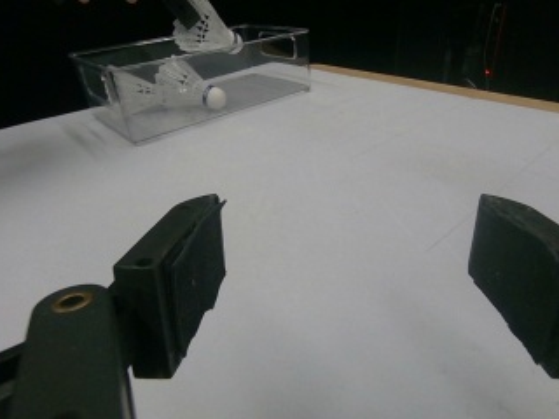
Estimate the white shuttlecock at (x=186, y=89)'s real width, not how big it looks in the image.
Approximately 3.8 centimeters.
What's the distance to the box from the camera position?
Roughly 45.2 centimeters from the viewpoint.
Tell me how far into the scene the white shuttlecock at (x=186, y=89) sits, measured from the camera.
Roughly 40.3 centimeters.
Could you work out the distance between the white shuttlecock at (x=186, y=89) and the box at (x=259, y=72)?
I'd say 9.3 centimeters.
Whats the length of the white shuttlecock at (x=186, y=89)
Probably 6.1 centimeters.
